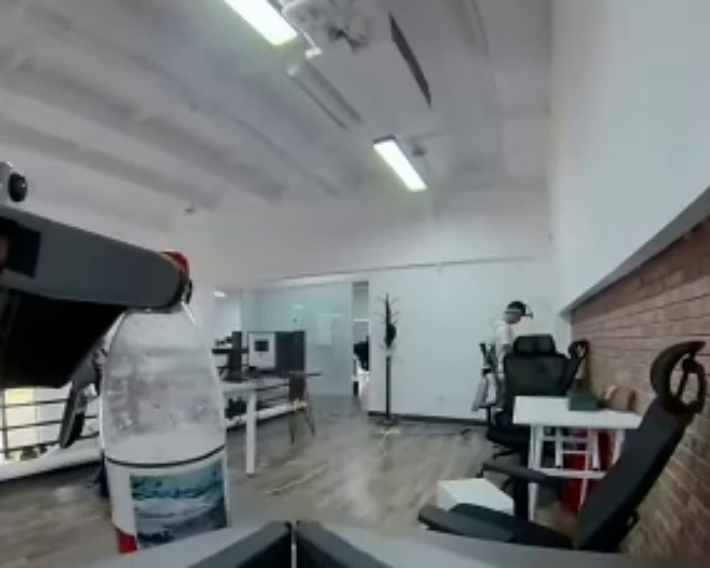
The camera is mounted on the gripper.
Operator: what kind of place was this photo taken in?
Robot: an office
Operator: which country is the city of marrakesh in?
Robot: marrakesh is in morocco.
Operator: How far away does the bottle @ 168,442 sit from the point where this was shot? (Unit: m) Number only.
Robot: 0.15
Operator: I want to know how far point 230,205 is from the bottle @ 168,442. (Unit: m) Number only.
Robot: 6.67
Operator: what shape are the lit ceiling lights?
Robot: long rectangles
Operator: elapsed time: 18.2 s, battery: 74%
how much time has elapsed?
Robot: 18.2 seconds have elapsed.
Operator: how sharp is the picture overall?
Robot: a bit blurry and low-res
